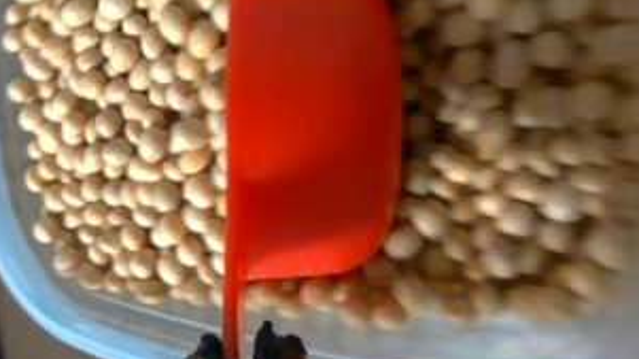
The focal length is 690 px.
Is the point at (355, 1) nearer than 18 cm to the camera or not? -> yes
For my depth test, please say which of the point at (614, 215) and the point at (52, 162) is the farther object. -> the point at (52, 162)
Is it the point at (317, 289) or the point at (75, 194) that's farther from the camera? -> the point at (75, 194)
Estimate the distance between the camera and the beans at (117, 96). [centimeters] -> roughly 15.4 cm
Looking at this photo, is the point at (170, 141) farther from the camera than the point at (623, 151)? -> yes
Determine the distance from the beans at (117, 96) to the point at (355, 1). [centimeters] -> roughly 6.6 cm
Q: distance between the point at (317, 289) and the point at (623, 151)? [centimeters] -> roughly 5.8 cm
